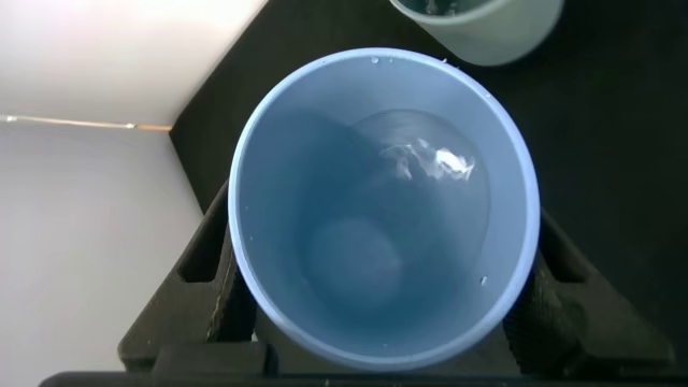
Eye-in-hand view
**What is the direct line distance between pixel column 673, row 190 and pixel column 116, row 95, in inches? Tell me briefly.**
Around 17.5 inches.

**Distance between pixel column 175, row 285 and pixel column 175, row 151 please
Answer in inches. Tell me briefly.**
Close to 15.5 inches.

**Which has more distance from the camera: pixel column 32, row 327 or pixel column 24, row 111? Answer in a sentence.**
It would be pixel column 24, row 111.

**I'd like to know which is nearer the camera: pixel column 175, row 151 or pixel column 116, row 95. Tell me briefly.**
Should be pixel column 116, row 95.

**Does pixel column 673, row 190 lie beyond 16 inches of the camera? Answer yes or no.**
No.

